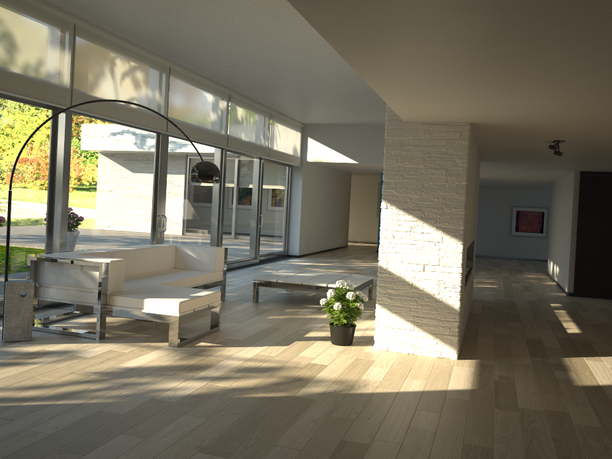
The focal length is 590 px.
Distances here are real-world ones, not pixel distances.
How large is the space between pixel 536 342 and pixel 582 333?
96 centimetres

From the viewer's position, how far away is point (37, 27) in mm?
5554

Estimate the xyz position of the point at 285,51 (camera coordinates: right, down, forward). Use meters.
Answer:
(-0.25, -2.15, 7.01)

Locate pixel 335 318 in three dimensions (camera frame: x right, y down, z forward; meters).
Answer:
(0.26, 0.77, 5.09)

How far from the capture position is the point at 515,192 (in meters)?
16.2

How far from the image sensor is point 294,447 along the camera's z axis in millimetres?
2953

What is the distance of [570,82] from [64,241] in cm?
506

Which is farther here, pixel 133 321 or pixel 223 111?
pixel 223 111

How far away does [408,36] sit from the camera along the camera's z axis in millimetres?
2487

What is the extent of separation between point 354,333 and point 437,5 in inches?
158

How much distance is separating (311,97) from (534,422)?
7.42 metres

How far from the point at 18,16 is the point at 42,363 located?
10.6ft

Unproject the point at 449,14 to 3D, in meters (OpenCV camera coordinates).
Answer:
(0.54, -0.81, 2.19)

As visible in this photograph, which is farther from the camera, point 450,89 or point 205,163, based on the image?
point 205,163

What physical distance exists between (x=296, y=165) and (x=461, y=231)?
8.43 m

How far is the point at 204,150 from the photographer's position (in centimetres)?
904

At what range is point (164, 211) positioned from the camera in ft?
26.2

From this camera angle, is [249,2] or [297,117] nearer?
[249,2]

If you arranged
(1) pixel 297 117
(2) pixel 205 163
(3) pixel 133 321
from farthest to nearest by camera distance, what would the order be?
(1) pixel 297 117 → (3) pixel 133 321 → (2) pixel 205 163

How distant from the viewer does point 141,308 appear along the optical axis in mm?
4880

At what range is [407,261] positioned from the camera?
4.95 metres

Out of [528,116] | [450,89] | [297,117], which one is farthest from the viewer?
[297,117]

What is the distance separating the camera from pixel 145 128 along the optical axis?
738cm
